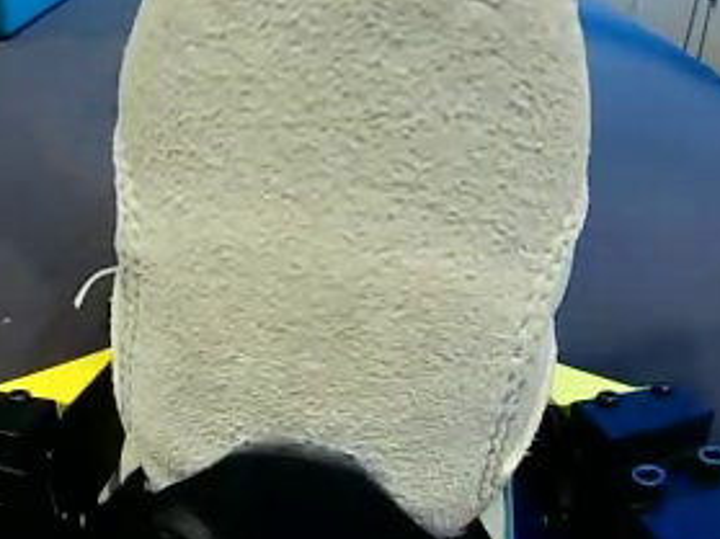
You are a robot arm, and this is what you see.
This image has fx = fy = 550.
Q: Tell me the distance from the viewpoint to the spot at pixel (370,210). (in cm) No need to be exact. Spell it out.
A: six centimetres
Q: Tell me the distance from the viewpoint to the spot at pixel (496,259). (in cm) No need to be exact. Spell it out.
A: seven centimetres
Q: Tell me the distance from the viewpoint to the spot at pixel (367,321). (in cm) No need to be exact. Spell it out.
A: seven centimetres
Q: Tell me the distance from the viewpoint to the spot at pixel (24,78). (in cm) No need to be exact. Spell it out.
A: twenty-eight centimetres
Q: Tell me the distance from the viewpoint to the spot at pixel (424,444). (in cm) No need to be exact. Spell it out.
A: seven centimetres
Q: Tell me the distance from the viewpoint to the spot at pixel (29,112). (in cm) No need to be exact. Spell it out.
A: twenty-five centimetres
